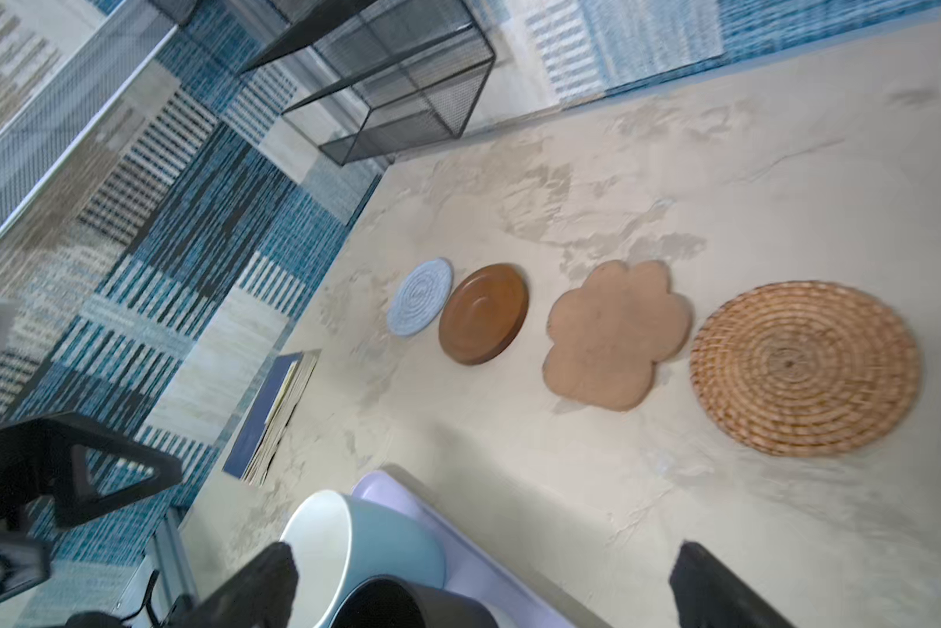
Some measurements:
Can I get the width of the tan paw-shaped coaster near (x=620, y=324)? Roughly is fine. It's about 13 cm across.
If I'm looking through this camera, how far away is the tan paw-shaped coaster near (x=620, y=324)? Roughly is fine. Estimated at 31 cm.
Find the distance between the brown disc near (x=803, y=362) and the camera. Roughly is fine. The depth is 23 cm.
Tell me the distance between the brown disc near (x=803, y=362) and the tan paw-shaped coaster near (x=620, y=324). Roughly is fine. The distance is about 12 cm.
